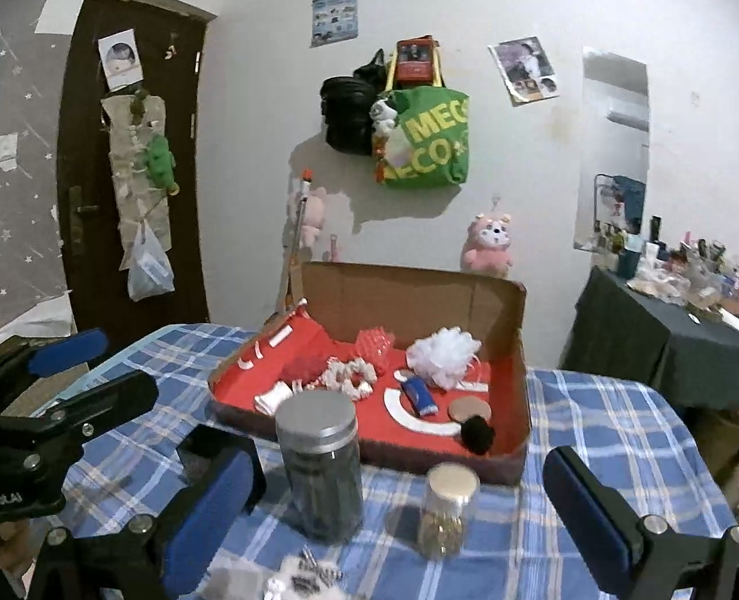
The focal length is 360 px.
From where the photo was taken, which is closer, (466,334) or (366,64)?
(466,334)

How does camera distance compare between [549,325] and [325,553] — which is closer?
[325,553]

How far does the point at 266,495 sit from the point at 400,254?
4.003ft

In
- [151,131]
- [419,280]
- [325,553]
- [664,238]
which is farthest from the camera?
[151,131]

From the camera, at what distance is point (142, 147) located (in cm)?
117.4

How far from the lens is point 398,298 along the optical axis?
21.63 inches

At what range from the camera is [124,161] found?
110.5 centimetres

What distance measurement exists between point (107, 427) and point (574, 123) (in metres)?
1.49

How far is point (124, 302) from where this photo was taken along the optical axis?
4.078ft

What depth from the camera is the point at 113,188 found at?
3.602 ft

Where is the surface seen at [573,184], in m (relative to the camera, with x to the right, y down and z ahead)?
(0.764, -0.472, 1.143)

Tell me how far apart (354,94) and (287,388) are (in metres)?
1.04

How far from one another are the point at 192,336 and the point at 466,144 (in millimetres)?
1057

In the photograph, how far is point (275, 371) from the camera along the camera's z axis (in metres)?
0.48

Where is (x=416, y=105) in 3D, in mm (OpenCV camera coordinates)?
(146, -679, 1082)

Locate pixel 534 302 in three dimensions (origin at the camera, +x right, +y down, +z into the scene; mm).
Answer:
(667, -4, 1328)

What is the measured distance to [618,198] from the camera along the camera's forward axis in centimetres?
290.8

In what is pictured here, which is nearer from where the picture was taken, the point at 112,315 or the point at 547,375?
the point at 547,375

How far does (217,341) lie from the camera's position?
61.5cm

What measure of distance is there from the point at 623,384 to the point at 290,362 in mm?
521

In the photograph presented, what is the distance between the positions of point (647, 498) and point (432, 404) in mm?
285

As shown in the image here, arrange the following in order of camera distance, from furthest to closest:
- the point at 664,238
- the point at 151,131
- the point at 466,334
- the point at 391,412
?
the point at 151,131 > the point at 664,238 > the point at 466,334 > the point at 391,412

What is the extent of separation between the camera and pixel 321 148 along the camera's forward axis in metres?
1.38
